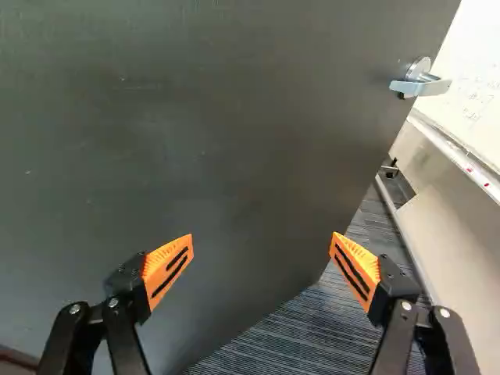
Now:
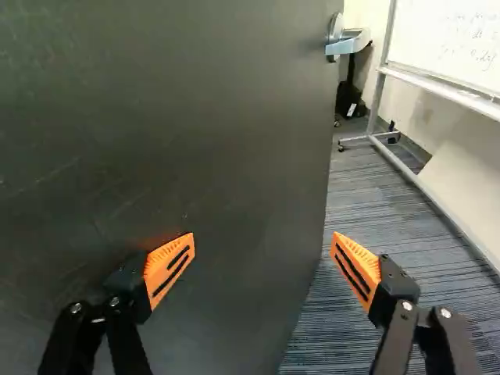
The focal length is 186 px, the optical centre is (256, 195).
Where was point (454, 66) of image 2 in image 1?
[447, 119]
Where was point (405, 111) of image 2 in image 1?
[408, 151]
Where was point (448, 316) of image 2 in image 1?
on the gripper
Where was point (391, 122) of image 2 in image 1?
[394, 159]
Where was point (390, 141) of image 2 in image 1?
[387, 175]
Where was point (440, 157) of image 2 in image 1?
[421, 197]
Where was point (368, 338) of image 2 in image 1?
[302, 321]
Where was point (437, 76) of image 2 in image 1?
[432, 124]
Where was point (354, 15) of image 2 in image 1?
hidden
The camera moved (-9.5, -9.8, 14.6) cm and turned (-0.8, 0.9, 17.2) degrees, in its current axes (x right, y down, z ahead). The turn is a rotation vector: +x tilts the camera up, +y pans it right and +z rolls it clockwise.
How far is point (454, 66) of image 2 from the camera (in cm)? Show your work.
In image 1: (447, 119)
Lens distortion: too large to triangulate
Depth ≈ 85.5 cm
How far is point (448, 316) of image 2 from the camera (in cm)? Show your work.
In image 1: it moves with the camera, so can't triangulate
Depth ≈ 9.4 cm
